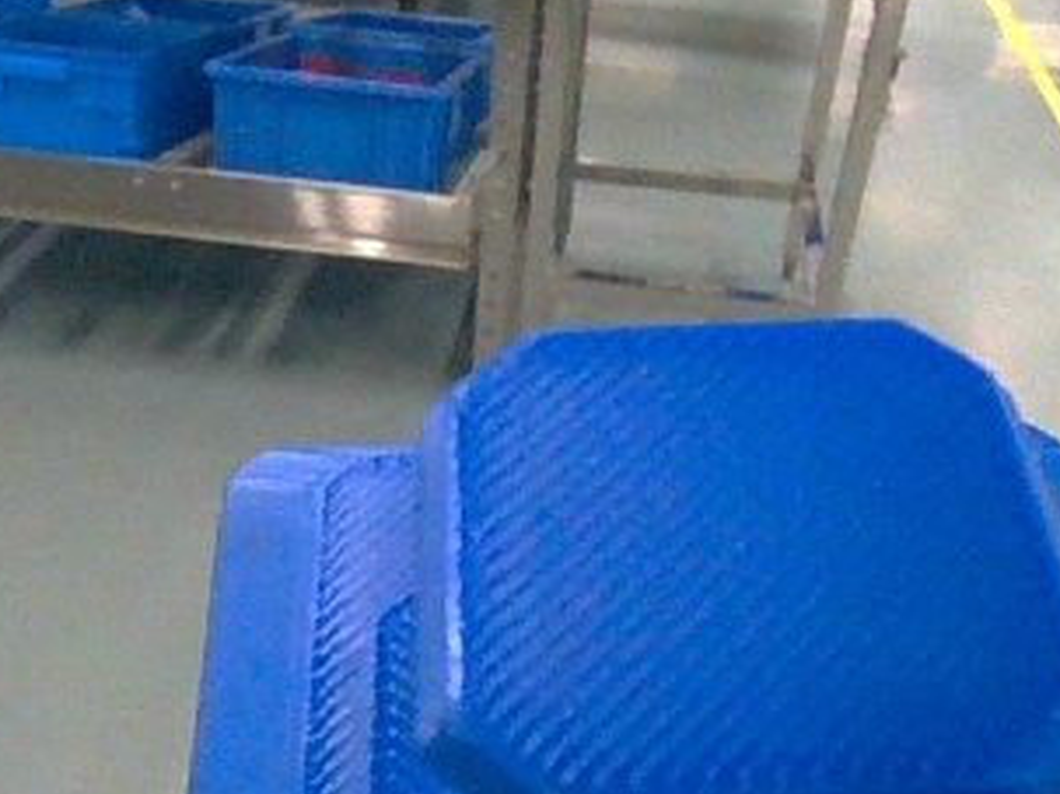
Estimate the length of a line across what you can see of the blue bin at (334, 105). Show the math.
Physical size ~ 40.4 cm
Edge pixels: (216, 93), (480, 120)
Apparent size = sqrt((480 - 216)**2 + (120 - 93)**2) = 265 px
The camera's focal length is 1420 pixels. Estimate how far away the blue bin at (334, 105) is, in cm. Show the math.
Distance from the camera = focal length * physical size / apparent size = 1420 * 40.4 / 265 = 216.5 cm
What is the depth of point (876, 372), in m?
0.068
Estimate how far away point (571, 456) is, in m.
0.065
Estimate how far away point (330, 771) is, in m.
0.066
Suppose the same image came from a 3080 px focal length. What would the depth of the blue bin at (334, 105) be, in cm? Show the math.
Distance from the camera = focal length * physical size / apparent size = 3080 * 40.4 / 265 = 469.6 cm
